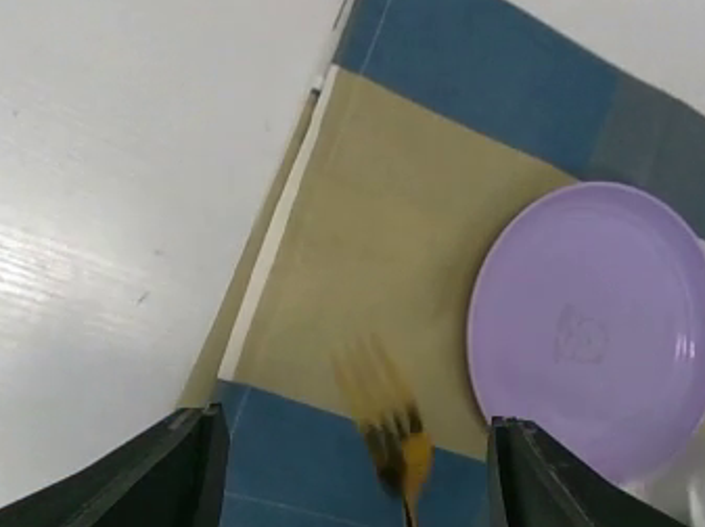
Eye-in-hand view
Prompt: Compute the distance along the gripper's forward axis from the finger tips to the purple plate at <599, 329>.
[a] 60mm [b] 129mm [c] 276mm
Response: c

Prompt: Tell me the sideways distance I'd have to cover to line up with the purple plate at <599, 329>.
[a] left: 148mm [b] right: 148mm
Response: b

